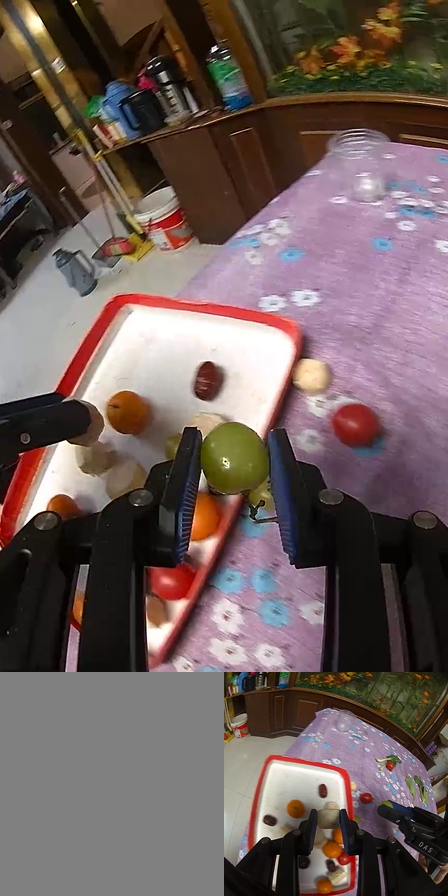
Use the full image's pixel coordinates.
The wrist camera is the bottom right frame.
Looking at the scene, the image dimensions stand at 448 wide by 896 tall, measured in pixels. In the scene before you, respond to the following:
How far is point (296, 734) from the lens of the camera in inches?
53.01

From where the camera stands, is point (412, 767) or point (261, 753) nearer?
point (412, 767)

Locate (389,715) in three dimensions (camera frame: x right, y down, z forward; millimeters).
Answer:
(699, -857, 1011)

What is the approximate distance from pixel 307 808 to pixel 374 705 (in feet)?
4.406

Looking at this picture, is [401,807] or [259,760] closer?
[401,807]

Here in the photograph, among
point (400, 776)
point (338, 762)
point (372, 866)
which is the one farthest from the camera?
point (400, 776)

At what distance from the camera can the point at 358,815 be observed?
261mm

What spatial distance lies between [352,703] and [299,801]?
1.221 metres

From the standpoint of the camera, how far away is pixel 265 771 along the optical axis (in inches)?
7.86

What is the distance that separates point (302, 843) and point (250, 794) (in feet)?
3.671

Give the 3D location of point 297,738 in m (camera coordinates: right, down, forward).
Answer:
(-0.132, -0.159, 0.332)

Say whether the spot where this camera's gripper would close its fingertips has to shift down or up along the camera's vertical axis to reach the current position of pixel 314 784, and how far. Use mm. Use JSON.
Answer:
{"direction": "up", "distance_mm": 35}

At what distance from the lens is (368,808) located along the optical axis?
11.05 inches

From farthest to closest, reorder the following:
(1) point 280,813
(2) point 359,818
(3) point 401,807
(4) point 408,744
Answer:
(4) point 408,744 > (2) point 359,818 > (1) point 280,813 > (3) point 401,807

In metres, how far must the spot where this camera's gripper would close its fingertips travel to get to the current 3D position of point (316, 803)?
0.107

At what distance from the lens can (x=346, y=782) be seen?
0.909ft

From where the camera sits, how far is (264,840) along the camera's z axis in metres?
0.059

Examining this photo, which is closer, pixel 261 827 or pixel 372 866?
pixel 372 866

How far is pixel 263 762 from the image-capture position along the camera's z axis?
3.365ft

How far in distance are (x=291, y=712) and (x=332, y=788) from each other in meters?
1.341

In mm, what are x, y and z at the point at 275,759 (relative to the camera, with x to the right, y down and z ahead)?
(-142, -59, 218)

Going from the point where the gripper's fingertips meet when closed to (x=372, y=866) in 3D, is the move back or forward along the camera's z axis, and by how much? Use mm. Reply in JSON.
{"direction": "back", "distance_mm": 84}

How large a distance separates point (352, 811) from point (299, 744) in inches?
10.02

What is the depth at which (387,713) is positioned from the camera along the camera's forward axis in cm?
99.7

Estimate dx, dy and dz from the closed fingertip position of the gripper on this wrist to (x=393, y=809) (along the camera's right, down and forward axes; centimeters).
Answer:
(9.5, 0.2, 0.8)

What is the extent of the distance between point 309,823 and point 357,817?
181 mm

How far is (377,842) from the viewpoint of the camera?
7.0 centimetres
